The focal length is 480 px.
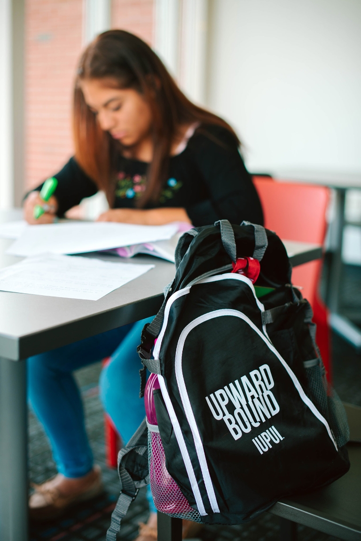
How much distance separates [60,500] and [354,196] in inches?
143

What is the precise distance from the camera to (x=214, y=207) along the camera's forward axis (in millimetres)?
1195

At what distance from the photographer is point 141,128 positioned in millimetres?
1317

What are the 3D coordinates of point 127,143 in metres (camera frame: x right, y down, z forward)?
(-0.15, -0.36, 1.35)

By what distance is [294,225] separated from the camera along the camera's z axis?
53.4 inches

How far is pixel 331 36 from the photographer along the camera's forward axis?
3.88m

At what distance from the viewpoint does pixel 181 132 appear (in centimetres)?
136

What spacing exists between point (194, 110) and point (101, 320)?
0.98 metres

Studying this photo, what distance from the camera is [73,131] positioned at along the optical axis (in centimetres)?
142

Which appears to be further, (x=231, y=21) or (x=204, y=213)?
(x=231, y=21)

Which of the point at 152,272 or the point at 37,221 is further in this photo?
the point at 37,221

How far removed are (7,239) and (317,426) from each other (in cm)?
71

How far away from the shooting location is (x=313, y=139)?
412 centimetres

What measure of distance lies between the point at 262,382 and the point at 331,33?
401cm

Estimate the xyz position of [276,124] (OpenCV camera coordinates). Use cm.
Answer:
(84, -128, 423)

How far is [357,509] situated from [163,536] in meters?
0.27

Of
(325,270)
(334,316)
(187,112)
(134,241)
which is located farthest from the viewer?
(325,270)

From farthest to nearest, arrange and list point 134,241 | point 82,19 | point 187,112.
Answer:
1. point 82,19
2. point 187,112
3. point 134,241

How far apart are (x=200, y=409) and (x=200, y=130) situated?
929 millimetres

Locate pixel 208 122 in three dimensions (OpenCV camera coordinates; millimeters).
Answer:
(78, -412, 1345)

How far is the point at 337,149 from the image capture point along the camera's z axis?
4039 mm

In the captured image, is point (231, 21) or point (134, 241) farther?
point (231, 21)

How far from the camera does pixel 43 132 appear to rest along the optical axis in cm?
355
